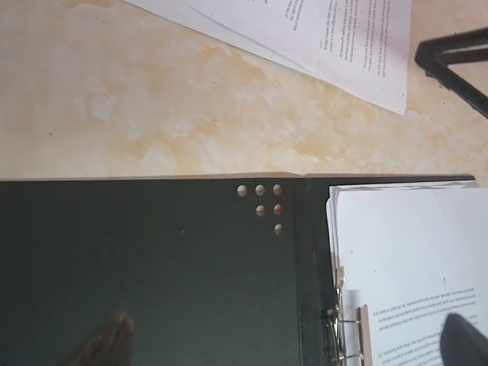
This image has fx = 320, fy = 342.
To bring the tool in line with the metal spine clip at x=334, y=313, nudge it right.
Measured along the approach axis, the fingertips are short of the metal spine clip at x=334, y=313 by twelve centimetres.
